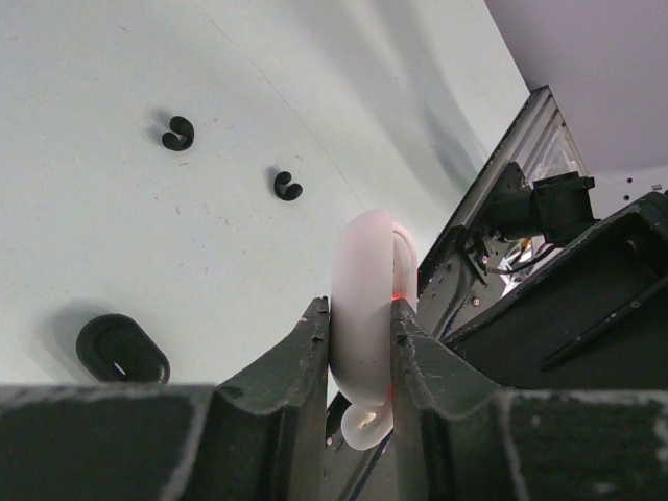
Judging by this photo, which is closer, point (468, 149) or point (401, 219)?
point (401, 219)

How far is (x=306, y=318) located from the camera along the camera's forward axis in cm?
12.4

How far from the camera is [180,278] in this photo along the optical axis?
35.4 centimetres

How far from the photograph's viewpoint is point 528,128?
2.305ft

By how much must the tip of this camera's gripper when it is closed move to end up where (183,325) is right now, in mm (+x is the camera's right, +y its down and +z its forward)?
(-124, 38, 202)

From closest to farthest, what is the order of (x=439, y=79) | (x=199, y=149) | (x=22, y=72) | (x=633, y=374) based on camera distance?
(x=633, y=374)
(x=22, y=72)
(x=199, y=149)
(x=439, y=79)

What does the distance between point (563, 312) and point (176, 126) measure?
0.316m

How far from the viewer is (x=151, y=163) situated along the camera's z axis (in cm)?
35.1

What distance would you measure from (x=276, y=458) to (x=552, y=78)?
2.786 feet

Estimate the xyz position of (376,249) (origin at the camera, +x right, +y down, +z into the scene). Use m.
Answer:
(0.014, 0.000, 0.142)

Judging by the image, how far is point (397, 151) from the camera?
20.30 inches

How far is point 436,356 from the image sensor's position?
3.68 inches

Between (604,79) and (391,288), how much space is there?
0.754 metres

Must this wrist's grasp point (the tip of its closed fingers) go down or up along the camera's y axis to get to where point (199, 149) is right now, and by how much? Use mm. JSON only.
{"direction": "up", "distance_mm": 101}

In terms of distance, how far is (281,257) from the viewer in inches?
16.10

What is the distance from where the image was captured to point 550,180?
51.5cm

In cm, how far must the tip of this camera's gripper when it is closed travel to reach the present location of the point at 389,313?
1.4

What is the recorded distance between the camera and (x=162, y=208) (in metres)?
0.351

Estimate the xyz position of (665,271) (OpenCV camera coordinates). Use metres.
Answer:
(0.096, 0.006, 0.123)

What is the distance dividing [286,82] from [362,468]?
14.87 inches

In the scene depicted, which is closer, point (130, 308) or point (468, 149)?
point (130, 308)

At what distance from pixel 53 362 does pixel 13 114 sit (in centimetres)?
16.2

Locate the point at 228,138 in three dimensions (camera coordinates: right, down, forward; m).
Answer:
(-0.090, -0.096, 0.391)

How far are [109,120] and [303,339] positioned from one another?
0.300 m

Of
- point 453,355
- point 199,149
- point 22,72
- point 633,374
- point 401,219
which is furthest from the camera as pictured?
point 401,219

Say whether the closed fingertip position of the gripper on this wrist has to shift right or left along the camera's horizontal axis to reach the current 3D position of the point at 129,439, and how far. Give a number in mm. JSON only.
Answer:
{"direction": "left", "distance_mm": 25}

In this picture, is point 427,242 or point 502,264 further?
point 502,264
